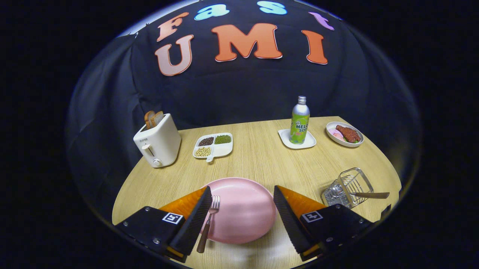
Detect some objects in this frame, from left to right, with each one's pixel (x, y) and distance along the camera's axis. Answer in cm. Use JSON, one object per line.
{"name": "bread slice", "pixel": [149, 114], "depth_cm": 36.8}
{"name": "bread slice", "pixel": [157, 118], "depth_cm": 37.3}
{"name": "white toaster", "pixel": [159, 145], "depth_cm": 33.7}
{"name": "white divided dish", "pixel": [224, 149], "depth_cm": 43.7}
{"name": "pink plate", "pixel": [247, 212], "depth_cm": 22.8}
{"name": "green soda bottle", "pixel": [301, 112], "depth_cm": 35.0}
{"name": "white divided dish", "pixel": [310, 141], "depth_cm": 42.6}

